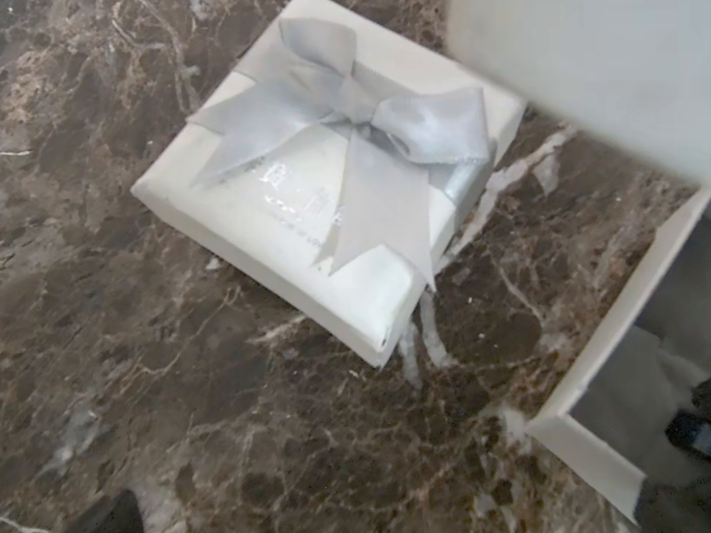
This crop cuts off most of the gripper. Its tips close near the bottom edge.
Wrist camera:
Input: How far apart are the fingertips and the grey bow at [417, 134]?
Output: 8 cm
